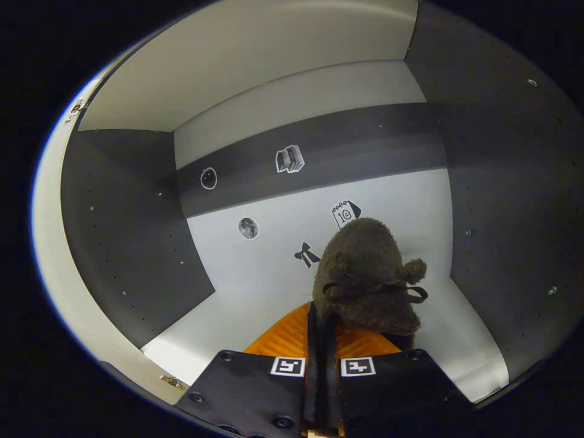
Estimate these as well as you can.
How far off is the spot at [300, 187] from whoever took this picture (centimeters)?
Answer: Roughly 28.4 cm from the viewpoint.
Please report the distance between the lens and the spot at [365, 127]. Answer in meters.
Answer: The spot at [365, 127] sits about 0.235 m away.
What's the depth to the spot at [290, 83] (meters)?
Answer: Roughly 0.254 m.
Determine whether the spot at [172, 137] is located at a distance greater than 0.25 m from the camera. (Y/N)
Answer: Y
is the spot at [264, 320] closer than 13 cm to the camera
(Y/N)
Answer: N
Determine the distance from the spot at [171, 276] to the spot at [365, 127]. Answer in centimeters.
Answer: 44.8 cm or so.
